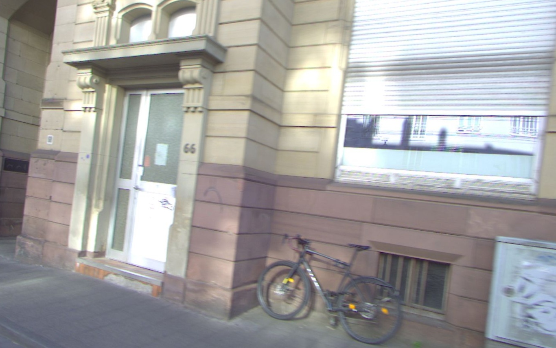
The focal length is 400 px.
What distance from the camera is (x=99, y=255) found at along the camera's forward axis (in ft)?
19.5

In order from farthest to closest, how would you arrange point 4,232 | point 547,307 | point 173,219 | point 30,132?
1. point 30,132
2. point 4,232
3. point 173,219
4. point 547,307

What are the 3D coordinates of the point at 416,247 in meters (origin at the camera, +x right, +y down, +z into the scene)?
(1.57, 0.81, 4.74)

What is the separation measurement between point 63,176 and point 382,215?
4.80 metres

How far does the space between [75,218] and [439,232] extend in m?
5.03

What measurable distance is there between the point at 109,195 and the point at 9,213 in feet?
13.9

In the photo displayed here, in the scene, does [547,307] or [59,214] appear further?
[59,214]

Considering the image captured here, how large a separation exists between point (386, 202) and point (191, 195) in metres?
2.40

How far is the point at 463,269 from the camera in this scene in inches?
178

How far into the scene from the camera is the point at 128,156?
20.2ft

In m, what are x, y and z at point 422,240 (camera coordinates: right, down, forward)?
(1.64, 0.74, 4.74)

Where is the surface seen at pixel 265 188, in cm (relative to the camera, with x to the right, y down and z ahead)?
(-18, 19, 530)

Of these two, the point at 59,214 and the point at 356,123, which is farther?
the point at 59,214

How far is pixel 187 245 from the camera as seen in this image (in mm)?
4959

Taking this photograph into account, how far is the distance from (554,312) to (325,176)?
269 centimetres

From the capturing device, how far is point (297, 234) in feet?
17.5

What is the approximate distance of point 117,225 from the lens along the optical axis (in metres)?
6.06

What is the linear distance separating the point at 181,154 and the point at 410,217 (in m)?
2.89

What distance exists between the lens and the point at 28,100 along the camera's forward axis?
347 inches

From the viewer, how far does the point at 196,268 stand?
4868mm

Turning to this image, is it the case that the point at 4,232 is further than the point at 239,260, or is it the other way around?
the point at 4,232

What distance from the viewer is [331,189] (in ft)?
17.9

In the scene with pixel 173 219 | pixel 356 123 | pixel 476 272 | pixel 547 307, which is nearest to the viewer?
pixel 547 307
